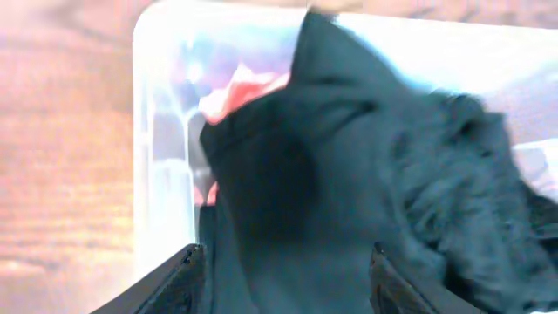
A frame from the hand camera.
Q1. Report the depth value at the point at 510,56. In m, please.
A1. about 0.265 meters

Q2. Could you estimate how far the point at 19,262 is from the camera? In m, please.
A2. about 0.242 meters

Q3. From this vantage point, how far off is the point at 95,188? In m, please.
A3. about 0.268 meters

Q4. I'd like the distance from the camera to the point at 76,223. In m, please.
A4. about 0.258 meters

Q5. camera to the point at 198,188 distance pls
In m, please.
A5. about 0.263 meters

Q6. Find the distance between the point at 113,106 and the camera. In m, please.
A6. about 0.288 meters

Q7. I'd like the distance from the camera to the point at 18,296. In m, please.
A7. about 0.237 meters

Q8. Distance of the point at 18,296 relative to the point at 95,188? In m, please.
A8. about 0.103 meters

